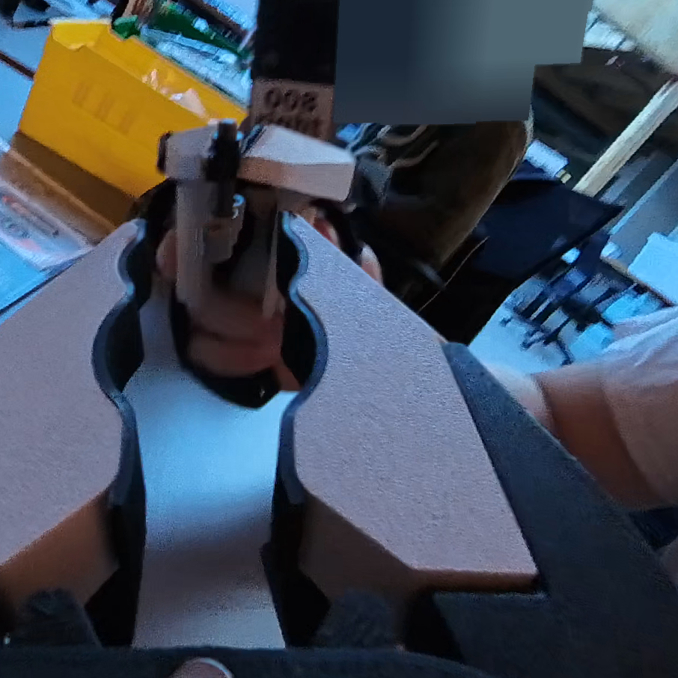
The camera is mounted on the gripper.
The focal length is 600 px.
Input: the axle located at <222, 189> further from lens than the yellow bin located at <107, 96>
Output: no
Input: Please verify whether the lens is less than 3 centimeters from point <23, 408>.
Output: no
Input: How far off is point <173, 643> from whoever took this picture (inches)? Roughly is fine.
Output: 9 inches
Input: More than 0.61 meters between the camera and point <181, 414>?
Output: no
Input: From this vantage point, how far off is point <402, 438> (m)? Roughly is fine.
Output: 0.08 meters
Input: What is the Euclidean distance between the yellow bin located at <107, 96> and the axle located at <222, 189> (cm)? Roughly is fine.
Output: 41 centimeters
